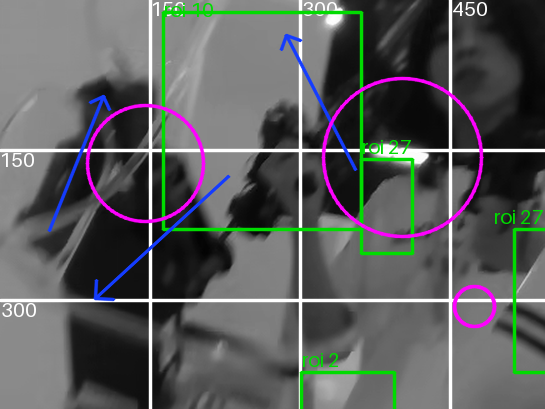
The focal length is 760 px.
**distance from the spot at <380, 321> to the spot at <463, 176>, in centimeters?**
22.5 cm.

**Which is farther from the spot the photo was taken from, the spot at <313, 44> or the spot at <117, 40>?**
The spot at <313, 44>.

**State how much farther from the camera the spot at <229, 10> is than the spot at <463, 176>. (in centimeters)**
96.6 cm.

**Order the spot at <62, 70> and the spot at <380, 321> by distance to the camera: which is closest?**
The spot at <62, 70>.

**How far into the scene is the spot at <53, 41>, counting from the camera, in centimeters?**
80.1 cm.

